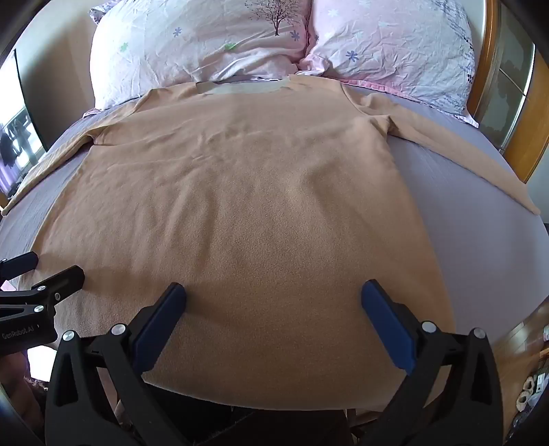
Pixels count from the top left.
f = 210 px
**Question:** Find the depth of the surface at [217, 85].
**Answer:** 33.5cm

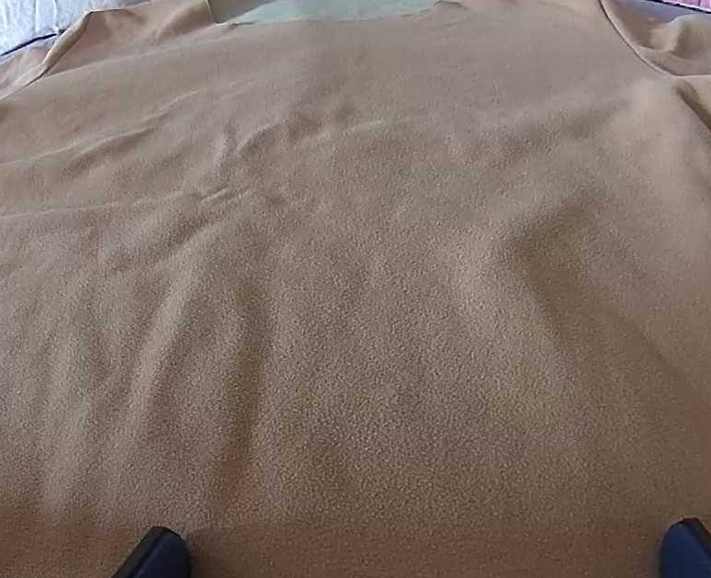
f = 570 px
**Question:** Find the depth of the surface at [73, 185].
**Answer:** 22.0cm

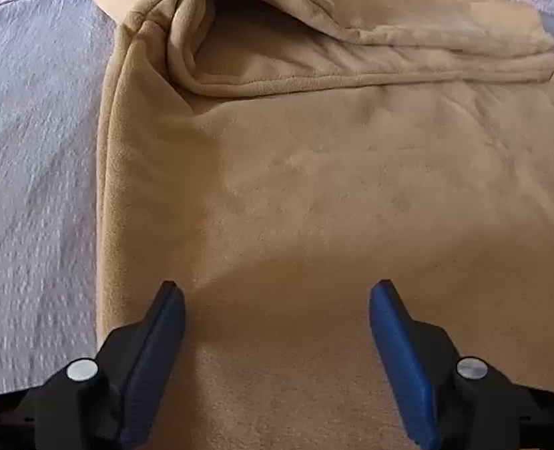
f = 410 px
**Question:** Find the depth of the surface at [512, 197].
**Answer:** 17.7cm

